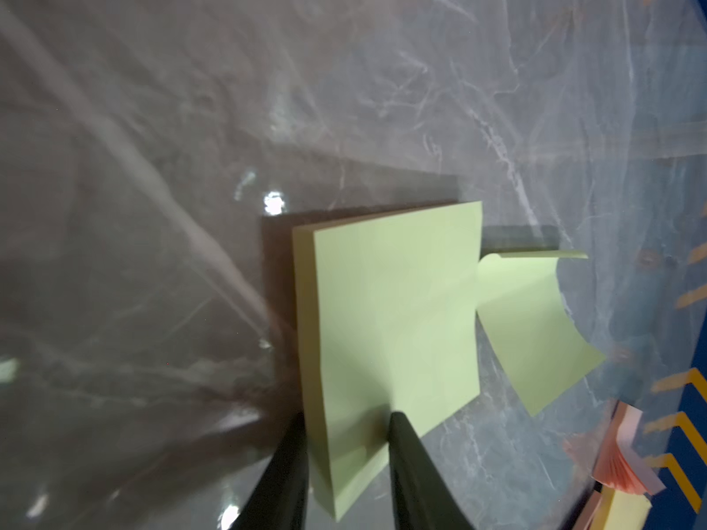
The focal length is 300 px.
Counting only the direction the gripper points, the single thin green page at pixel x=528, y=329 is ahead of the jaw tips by 5.2 cm.
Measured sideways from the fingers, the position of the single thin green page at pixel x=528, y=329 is 8.6 cm to the right.
